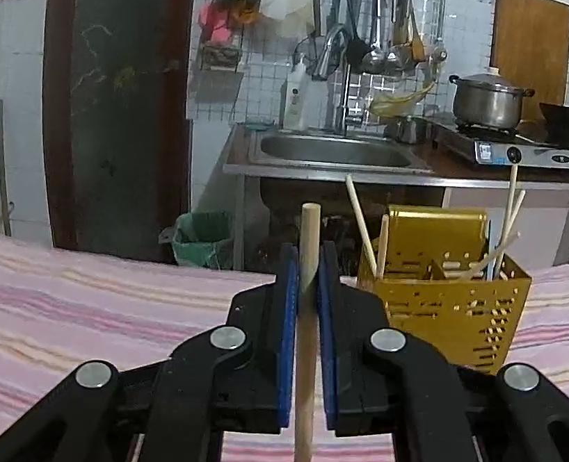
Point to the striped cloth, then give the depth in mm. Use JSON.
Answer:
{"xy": [28, 334], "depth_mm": 390}

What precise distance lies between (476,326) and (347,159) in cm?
93.3

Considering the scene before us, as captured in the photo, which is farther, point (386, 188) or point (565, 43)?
point (565, 43)

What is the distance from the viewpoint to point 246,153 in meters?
1.175

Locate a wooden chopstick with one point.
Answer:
[305,438]

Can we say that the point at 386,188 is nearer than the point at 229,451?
No

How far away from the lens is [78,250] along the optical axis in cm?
182.7

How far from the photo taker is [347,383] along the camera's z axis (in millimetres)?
76

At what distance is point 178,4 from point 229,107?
0.447 metres

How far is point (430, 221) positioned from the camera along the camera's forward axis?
0.401m

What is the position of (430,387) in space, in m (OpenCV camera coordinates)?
(0.026, 0.029, 0.072)

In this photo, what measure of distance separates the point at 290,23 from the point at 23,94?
1.159 metres

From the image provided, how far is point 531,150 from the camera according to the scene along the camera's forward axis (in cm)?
118.8

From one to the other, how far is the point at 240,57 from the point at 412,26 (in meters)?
0.657

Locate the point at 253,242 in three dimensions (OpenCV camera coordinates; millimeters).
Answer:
(-99, 36, 1379)

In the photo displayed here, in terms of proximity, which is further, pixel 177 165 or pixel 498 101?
pixel 177 165

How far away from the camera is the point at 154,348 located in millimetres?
416

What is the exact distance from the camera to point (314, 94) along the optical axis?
152.9 centimetres

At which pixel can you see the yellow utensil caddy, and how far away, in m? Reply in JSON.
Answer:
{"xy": [446, 313], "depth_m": 0.353}

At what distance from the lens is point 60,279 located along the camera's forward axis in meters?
0.491
